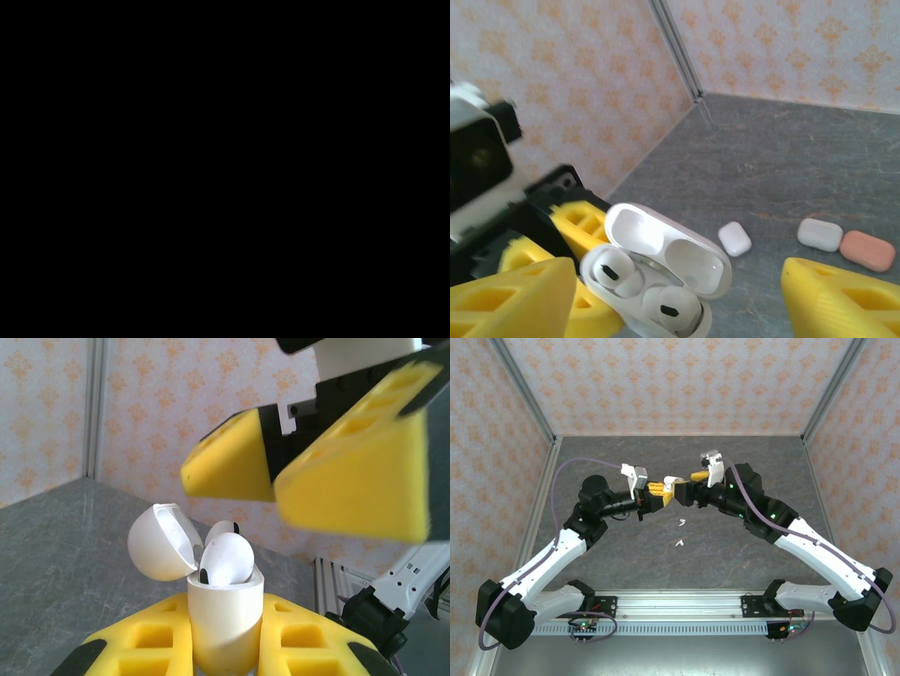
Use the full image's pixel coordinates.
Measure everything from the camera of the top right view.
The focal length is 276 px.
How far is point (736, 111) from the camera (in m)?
0.743
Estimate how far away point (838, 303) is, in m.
0.063
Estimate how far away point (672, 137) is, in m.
0.783
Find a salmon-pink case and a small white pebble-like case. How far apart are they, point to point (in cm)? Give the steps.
Salmon-pink case: at (868, 251), depth ≈ 37.0 cm
Small white pebble-like case: at (735, 238), depth ≈ 46.6 cm
Difference across the image ≈ 16.3 cm
Depth difference = 46.6 - 37.0 = 9.6 cm
Distance = sqrt(difference across the image^2 + depth difference^2) = sqrt(16.3^2 + 9.6^2) = 18.9 cm
